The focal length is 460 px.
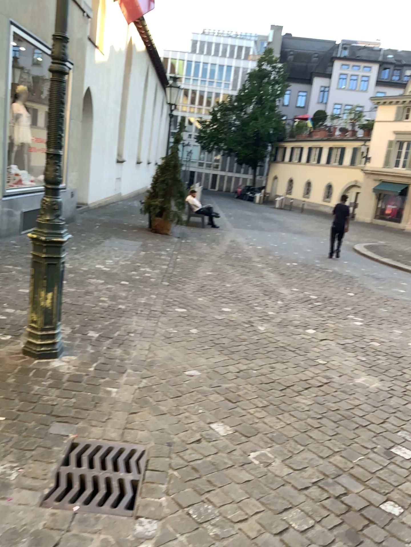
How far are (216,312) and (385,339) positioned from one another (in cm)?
177

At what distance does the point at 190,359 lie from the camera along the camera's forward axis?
11.5 ft

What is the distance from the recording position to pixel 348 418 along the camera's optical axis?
2.86 metres

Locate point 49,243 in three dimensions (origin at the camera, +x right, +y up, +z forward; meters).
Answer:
(-1.01, 0.15, 2.97)

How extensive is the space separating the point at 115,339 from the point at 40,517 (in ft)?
6.51

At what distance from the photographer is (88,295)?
4809 mm

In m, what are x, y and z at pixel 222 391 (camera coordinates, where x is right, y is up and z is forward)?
(0.12, -0.81, 3.01)

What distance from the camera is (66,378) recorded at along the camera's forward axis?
2826 mm

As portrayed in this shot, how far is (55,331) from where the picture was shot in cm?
342

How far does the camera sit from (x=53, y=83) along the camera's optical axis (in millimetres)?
2859

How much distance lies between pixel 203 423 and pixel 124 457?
0.55m

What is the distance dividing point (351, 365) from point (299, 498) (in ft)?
6.56

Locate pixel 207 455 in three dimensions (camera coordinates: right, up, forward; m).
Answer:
(0.01, -0.92, 2.24)

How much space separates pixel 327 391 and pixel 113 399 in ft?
4.98

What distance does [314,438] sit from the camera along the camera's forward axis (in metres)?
2.56

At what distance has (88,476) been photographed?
1987mm

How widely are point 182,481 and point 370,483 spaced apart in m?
0.93

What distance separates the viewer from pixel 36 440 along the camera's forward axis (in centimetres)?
215
